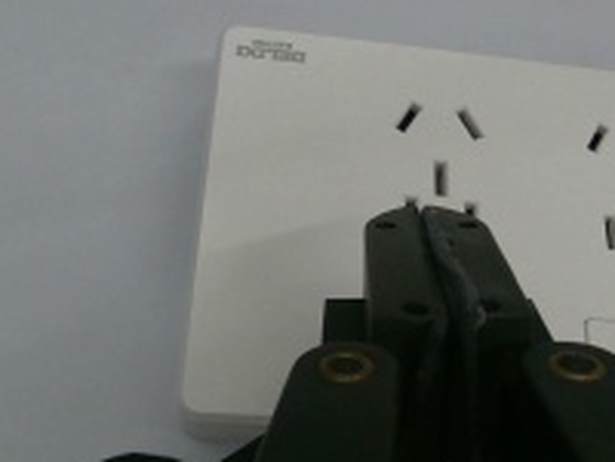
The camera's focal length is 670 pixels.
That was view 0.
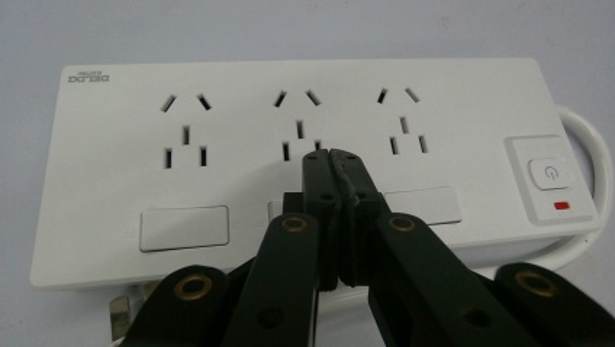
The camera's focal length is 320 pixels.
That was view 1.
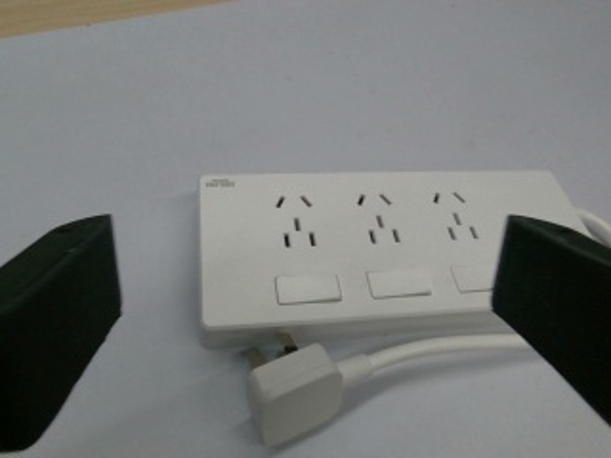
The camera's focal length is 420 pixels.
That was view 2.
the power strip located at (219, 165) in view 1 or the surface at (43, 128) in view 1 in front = the power strip located at (219, 165) in view 1
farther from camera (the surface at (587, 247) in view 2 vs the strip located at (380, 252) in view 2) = the strip located at (380, 252) in view 2
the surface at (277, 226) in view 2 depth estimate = 20.8 cm
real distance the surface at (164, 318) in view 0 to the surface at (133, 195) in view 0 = 3.1 cm
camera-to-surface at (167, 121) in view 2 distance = 26.9 cm
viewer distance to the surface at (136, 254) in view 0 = 15.5 cm
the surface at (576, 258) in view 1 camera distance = 14.1 cm
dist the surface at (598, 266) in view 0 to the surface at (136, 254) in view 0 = 10.1 cm
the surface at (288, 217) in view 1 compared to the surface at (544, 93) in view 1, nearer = the surface at (288, 217) in view 1
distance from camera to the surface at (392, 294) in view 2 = 19.6 cm
